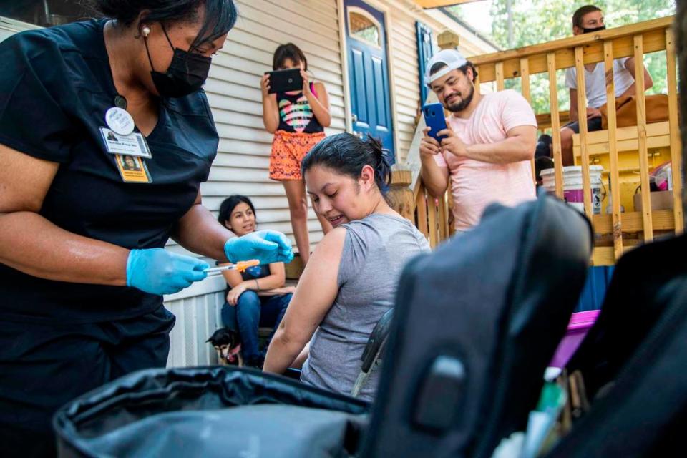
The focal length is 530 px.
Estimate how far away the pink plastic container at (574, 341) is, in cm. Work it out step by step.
Endpoints: (588, 310), (555, 367)
Real size ≈ 14.8 cm
Apparent size = √((588 - 555)² + (367 - 310)²) = 66 px
Distance = focal length · real size / apparent size = 530 · 14.8 / 66 = 118.8 cm
